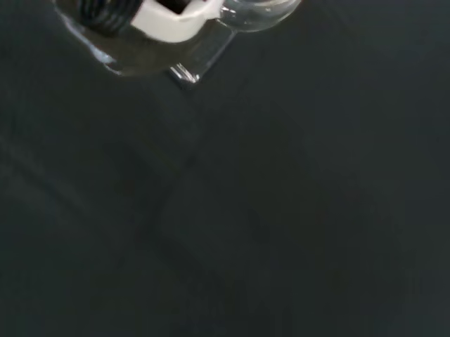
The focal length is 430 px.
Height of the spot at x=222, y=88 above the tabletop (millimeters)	0
